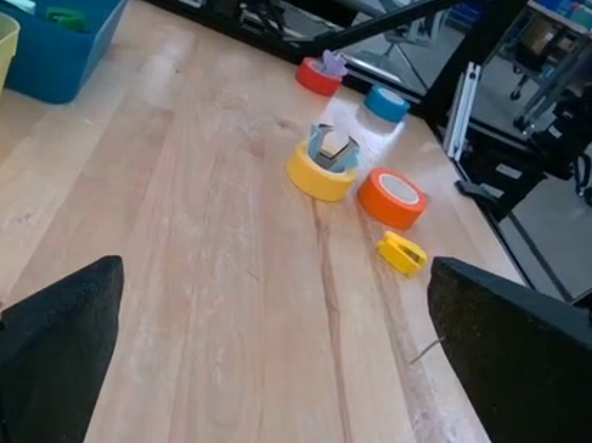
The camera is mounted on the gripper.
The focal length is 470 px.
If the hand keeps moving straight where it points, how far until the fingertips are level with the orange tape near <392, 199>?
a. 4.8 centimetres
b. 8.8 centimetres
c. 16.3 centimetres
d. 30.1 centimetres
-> d
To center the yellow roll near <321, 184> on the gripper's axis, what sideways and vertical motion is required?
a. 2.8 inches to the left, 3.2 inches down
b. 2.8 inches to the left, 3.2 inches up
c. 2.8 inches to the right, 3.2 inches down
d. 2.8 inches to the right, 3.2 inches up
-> c
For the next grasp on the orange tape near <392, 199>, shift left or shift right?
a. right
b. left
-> a
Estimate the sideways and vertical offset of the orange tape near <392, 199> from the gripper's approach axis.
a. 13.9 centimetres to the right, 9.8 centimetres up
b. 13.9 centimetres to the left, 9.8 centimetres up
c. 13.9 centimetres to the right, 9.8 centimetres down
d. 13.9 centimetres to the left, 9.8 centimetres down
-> c
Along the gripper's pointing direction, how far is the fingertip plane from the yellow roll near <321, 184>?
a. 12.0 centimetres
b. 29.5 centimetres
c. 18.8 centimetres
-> b
